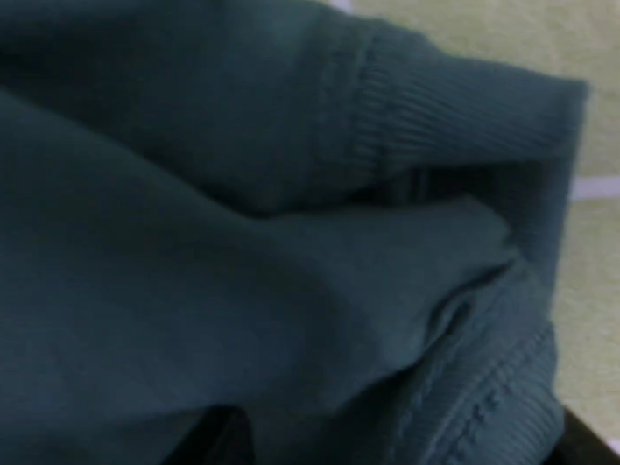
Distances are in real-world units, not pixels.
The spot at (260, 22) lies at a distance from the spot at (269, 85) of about 0.009 m.
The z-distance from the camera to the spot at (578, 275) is 0.117 m.
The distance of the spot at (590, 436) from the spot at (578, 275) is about 0.027 m.
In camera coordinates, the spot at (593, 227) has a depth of 0.116 m.
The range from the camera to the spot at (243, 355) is 0.108 m.
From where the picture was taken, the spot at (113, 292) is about 0.111 m away.
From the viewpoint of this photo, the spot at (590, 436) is 0.099 m away.
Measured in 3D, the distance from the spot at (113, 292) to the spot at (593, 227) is 0.070 m.
